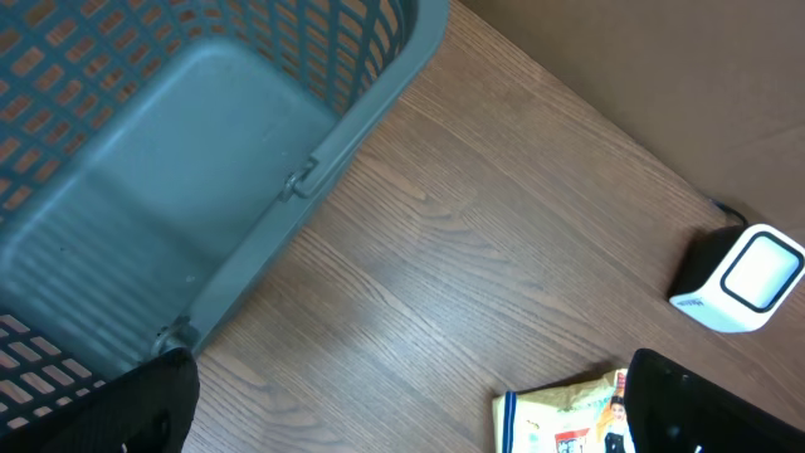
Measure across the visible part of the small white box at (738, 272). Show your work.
Actual size ≈ 14.0 cm
Edges: (704, 324), (769, 227)
Apparent size = √((769 − 704)² + (324 − 227)²) = 117 px
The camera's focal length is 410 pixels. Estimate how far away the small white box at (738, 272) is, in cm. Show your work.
Distance = focal length × actual size / apparent size = 410 × 14.0 / 117 = 49.1 cm
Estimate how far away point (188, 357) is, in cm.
9.2
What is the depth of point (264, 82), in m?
0.475
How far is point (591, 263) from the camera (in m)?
0.530
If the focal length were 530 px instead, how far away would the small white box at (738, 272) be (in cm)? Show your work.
Distance = focal length × actual size / apparent size = 530 × 14.0 / 117 = 63.4 cm
